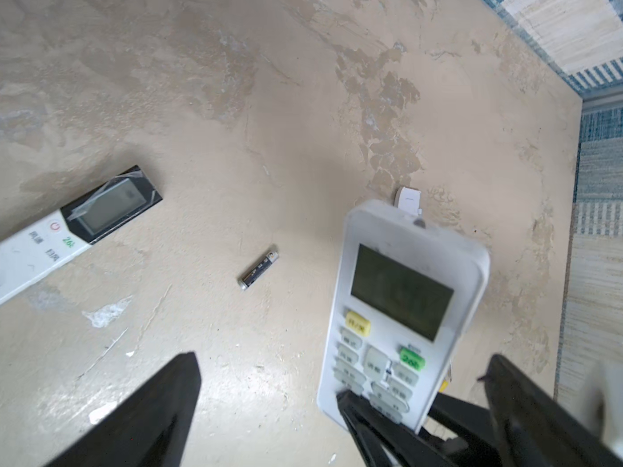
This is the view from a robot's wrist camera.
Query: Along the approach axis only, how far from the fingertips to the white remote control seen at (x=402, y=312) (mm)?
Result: Approximately 25 millimeters.
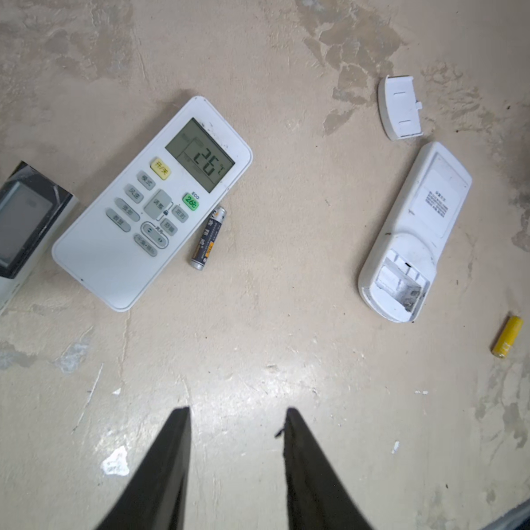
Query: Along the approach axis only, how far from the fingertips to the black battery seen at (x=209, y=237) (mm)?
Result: Approximately 123 millimeters.
